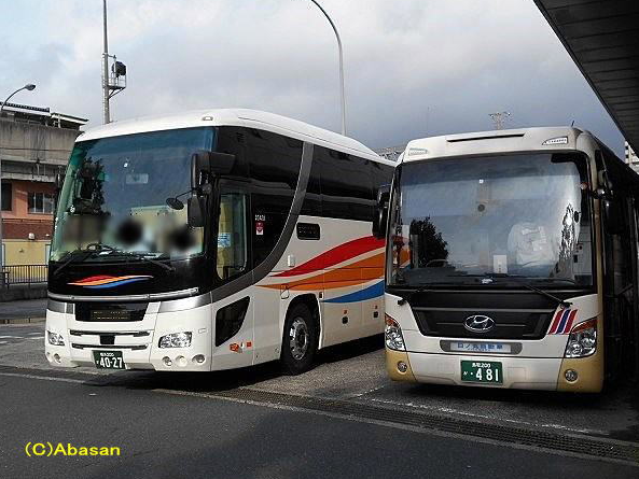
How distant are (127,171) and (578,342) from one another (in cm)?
553

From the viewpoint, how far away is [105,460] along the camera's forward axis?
5.87 meters

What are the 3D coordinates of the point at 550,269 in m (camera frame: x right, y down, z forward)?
(2.40, 0.31, 7.36)

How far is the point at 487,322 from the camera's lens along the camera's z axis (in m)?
7.48

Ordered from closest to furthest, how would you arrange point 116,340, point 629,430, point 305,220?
point 629,430
point 116,340
point 305,220

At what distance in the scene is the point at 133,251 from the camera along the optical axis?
8.38m

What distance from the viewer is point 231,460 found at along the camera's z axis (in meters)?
5.83

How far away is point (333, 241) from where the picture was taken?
10992mm

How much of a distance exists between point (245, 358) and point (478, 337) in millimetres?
2944

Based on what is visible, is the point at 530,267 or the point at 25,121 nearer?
the point at 530,267

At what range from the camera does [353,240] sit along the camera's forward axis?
11599 millimetres

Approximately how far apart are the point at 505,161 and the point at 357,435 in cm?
344

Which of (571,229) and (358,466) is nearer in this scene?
(358,466)

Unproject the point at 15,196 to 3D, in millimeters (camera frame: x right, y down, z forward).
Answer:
(-18827, -2673, 44047)

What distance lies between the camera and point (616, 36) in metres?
7.76

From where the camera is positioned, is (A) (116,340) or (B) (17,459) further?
(A) (116,340)

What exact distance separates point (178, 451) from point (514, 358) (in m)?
3.52

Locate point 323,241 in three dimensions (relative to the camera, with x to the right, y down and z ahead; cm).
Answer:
(7, 3, 1072)

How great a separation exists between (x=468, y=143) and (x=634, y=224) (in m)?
4.23

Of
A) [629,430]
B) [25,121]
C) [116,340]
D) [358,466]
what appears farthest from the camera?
[25,121]

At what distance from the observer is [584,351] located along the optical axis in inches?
283

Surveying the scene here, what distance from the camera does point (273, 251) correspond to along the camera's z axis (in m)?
9.42

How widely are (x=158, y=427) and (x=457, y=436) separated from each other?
9.47 ft
